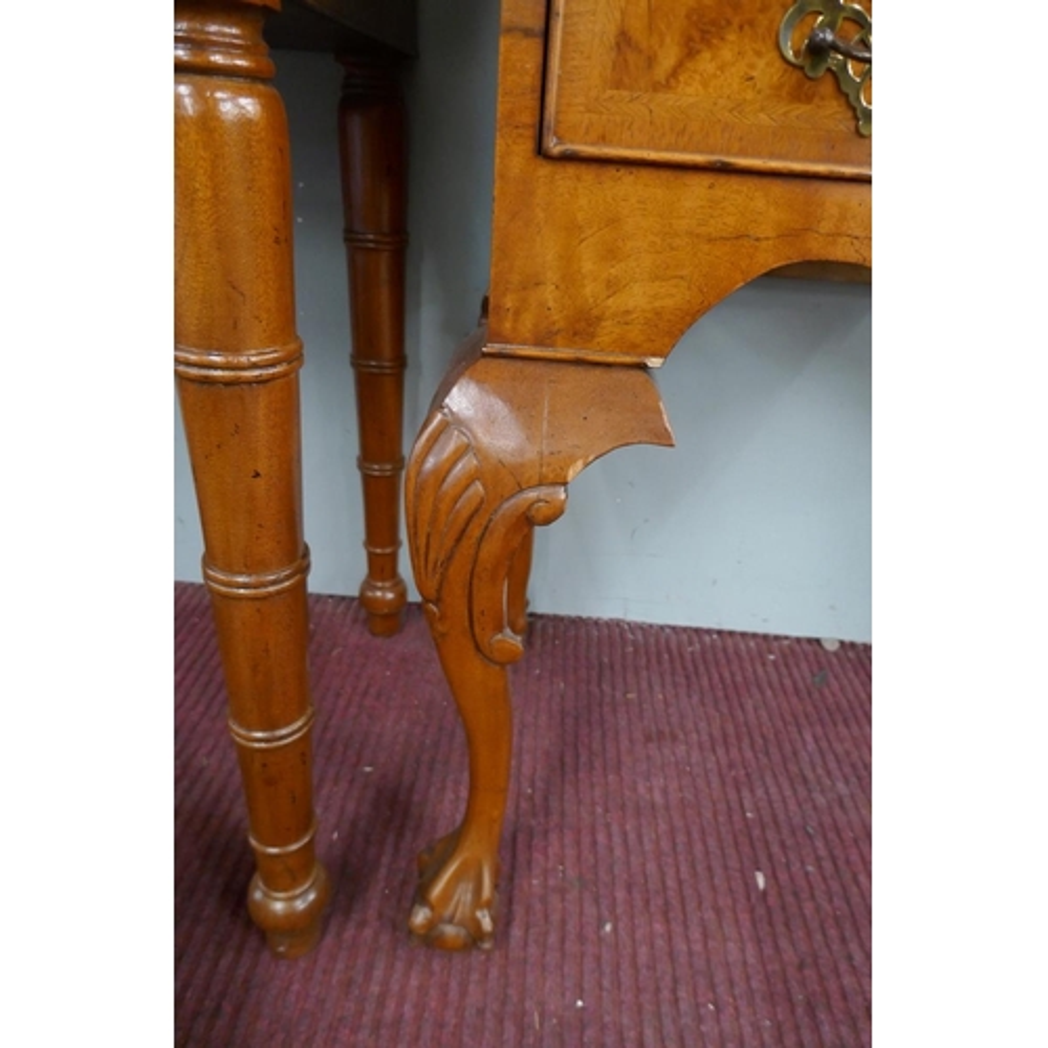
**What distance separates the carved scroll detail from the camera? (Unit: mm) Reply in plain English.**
827 millimeters or so.

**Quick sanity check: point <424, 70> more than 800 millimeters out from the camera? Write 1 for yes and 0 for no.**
1

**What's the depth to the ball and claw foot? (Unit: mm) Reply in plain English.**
Depth: 949 millimeters.

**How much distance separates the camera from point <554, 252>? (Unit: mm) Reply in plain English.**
I'd say 767 millimeters.

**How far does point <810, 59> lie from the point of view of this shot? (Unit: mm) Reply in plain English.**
The camera is 734 millimeters from point <810, 59>.

